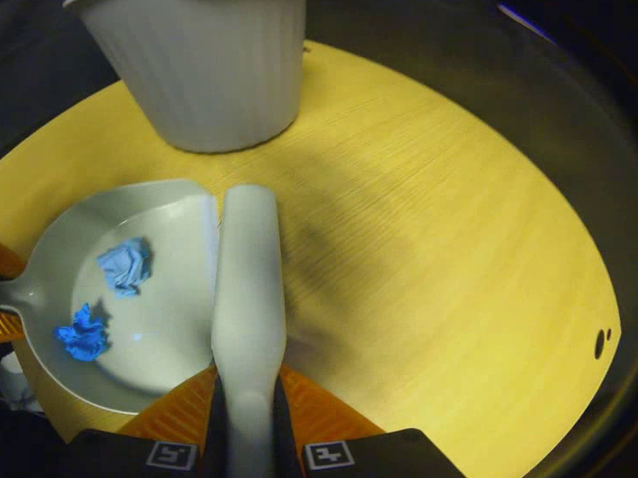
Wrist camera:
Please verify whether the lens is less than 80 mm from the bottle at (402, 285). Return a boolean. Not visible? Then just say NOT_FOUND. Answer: NOT_FOUND
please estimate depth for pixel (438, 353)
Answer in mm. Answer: 203 mm
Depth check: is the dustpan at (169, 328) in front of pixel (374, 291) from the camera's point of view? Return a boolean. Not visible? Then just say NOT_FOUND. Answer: true
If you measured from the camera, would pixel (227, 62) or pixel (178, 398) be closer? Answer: pixel (178, 398)
